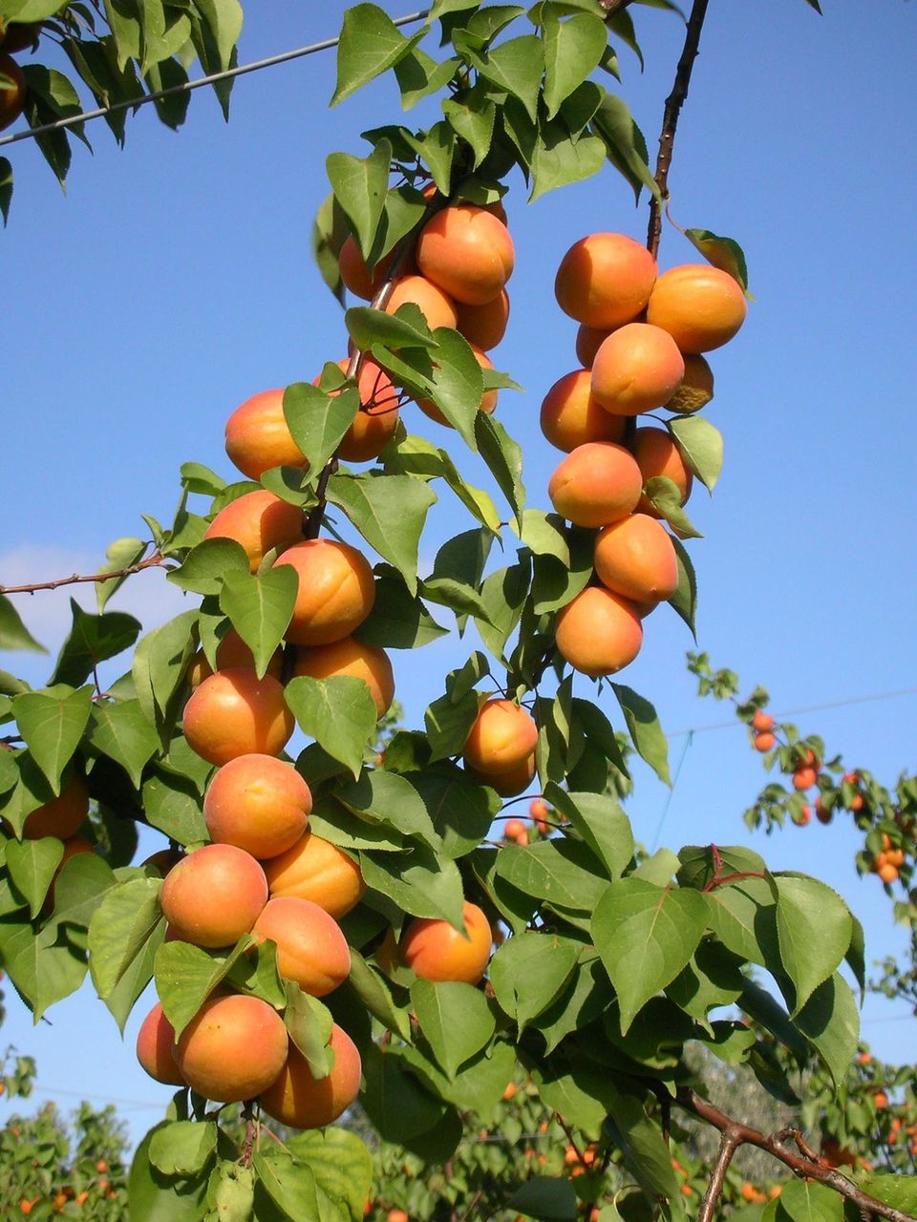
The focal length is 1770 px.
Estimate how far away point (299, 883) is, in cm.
75.6
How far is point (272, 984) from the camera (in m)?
0.705
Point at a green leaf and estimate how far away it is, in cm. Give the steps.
Location: (646, 938)
Edge pixels: (621, 1033), (663, 887)
Size in pixels = sqrt((663 - 621)^2 + (1033 - 887)^2) = 152 px
Real size: about 6.9 cm
Depth = focal length * real size / size in pixels = 1770 * 6.9 / 152 = 80.3 cm
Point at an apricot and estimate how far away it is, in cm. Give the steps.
Location: (232, 1048)
Edge pixels: (188, 1085), (276, 1012)
Size in pixels = sqrt((276 - 188)^2 + (1085 - 1012)^2) = 114 px
Real size: about 4.5 cm
Depth = focal length * real size / size in pixels = 1770 * 4.5 / 114 = 69.9 cm
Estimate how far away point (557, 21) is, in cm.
85.8
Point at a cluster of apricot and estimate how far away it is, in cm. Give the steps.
Location: (603, 435)
Edge pixels: (596, 677), (643, 248)
Size in pixels = sqrt((643 - 596)^2 + (677 - 248)^2) = 432 px
Real size: about 22.3 cm
Depth = focal length * real size / size in pixels = 1770 * 22.3 / 432 = 91.4 cm
